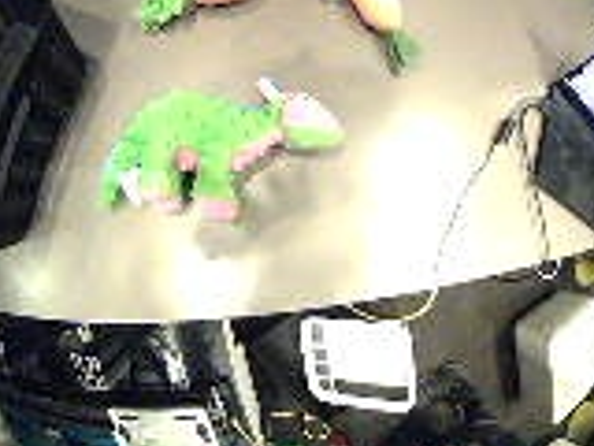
Q: The spot at 480,154 closer than the spot at 198,332? Return a boolean.
A: true
Q: Measure the grey table near 399,198 to the spot at 250,288, straight line. Tell me briefly.
A: Roughly 227 millimeters.
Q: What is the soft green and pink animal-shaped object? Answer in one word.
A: Toy
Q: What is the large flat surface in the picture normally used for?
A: It is a table, used for putting things on.
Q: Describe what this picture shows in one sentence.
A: A green and pink stuffed animal sits on a pale table, with part of another colourful item at the top, a thin cord on the right and clutter beyond the table's edge.
Q: How much farther from the viewer is the spot at 343,354 than the spot at 250,288? Tell me briefly.
A: Around 585 millimeters deeper.
